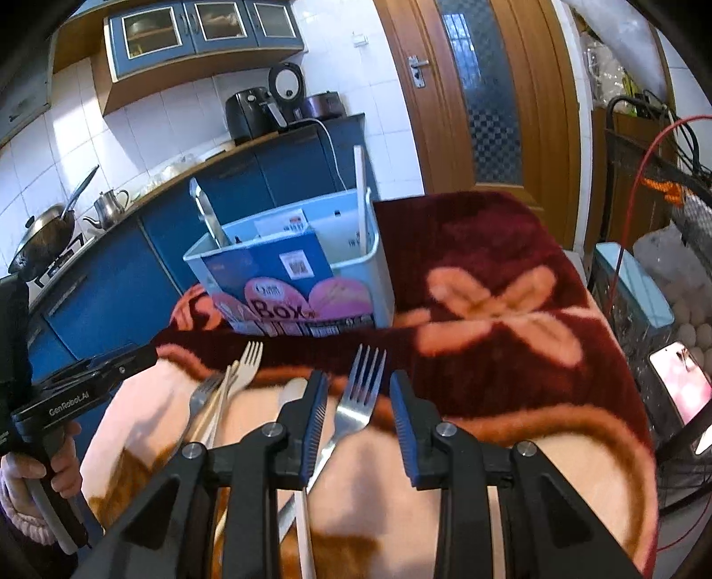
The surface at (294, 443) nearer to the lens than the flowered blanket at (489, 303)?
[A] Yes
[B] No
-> A
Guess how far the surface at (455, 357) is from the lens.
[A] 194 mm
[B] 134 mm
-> A
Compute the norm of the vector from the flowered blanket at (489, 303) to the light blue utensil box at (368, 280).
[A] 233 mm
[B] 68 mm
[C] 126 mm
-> C
